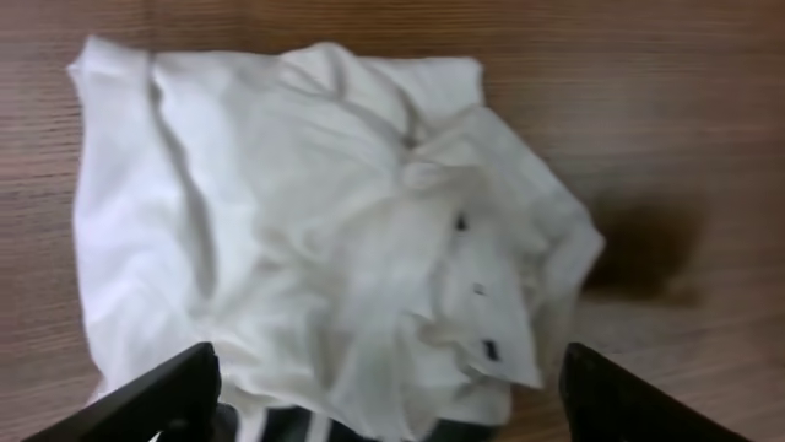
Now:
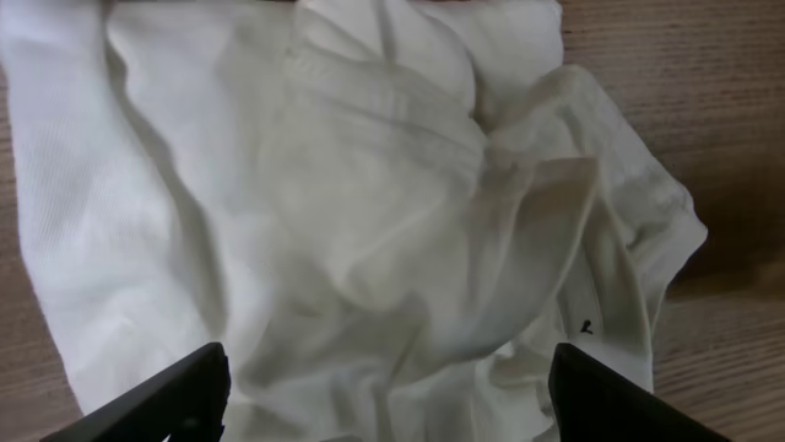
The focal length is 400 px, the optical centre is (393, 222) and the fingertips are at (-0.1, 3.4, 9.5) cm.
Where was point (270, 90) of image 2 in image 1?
[257, 113]
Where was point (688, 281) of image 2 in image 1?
[606, 288]
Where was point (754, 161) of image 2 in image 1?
[650, 189]
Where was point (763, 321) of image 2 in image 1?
[674, 327]
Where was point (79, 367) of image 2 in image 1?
[95, 320]
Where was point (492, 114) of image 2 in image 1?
[423, 139]
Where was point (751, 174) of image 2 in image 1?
[649, 199]
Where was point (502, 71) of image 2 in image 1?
[433, 109]
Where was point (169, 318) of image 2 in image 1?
[173, 277]
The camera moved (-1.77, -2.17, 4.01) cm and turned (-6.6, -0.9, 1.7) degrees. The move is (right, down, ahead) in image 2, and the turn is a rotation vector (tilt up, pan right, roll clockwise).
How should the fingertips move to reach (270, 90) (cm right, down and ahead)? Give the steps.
In image 1: (257, 113)
Lens distortion: small
Without the rotation = (257, 113) rotated by (6.6, 0.9, -1.7) degrees = (255, 67)
Disparity in y = 67 - 90 = -23 px
Pixels from centre = 67 - 222 = -155 px
Depth = (focal length * move down - pixels from centre * move ahead) / disparity = (400 * (-2.17) - (-155) * 4.01) / (-23) = (-868 - (-621.55)) / (-23) = -246.45 / (-23) = 10.7 cm
Right of the camera = (x - centre x) * depth / focal length = (270 - 393) * 10.7 / 400 = -3.3 cm
Down from the camera = (y - centre y) * depth / focal length = (90 - 222) * 10.7 / 400 = -3.5 cm
From the fingertips = (right, down, depth) - fingertips = (-3.3, -3.5, 10.7) - (-0.1, 3.4, 9.5) = (-3.2, -6.9, 1.2) cm
If I closed now, would that point be between the fingertips? no
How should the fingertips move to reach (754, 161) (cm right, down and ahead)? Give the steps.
In image 1: (650, 189)
Lens distortion: small
Without the rotation = (650, 189) rotated by (6.6, 0.9, -1.7) degrees = (662, 133)
Disparity in x = 662 - 754 = -92 px
Pixels from centre = 662 - 393 = 269 px
Depth = (focal length * move right - pixels from centre * move ahead) / disparity = (400 * (-1.77) - 269 * 4.01) / (-92) = (-708 - 1078.69) / (-92) = -1786.69 / (-92) = 19.4 cm
Right of the camera ≈ 17.8 cm
Down from the camera ≈ -3.0 cm
From the fingertips = (right, down, depth) - fingertips = (17.8, -3.0, 19.4) - (-0.1, 3.4, 9.5) = (17.9, -6.4, 9.9) cm
If I closed now, would that point be between the fingertips? no
